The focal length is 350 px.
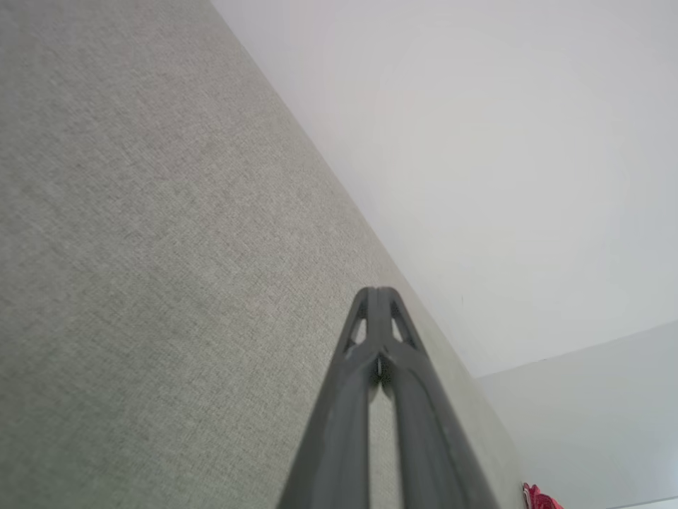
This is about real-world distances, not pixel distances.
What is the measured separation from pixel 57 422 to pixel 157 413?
35 mm

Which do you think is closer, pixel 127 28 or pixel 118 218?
pixel 118 218

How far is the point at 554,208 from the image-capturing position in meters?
0.56

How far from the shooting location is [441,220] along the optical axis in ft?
2.03

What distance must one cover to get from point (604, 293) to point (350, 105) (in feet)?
1.98

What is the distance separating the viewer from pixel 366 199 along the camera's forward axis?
2.036 ft

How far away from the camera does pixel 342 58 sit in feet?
1.62

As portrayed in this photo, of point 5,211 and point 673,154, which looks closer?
point 5,211

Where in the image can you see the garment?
(539,499)

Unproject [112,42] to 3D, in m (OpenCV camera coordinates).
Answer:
(-0.141, -0.132, 0.222)

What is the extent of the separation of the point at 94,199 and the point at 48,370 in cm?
7.6

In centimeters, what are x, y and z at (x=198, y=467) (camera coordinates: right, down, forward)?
(-6.3, 9.5, 16.3)

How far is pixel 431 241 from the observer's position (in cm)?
64.9

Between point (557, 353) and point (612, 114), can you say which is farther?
point (557, 353)

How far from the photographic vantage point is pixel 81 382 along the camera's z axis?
14.2 cm

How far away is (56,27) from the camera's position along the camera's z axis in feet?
0.64

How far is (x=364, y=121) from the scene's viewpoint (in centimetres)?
54.1

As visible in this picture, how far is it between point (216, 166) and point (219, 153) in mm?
15
